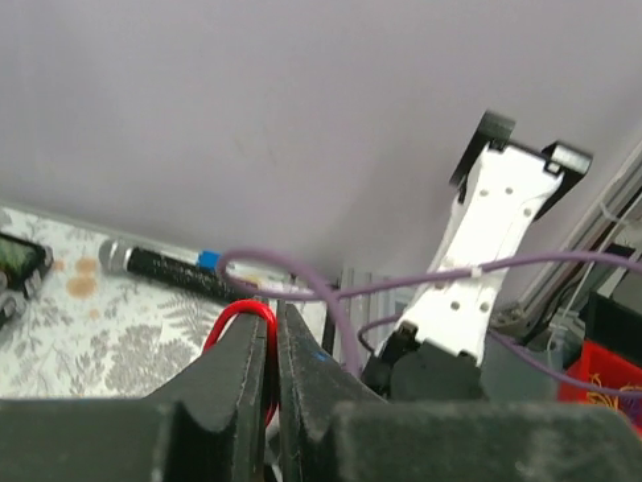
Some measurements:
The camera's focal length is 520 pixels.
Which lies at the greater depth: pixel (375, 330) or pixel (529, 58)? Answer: Pixel (375, 330).
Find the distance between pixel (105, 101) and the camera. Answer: 685 millimetres.
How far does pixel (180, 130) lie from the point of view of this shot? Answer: 700 millimetres.
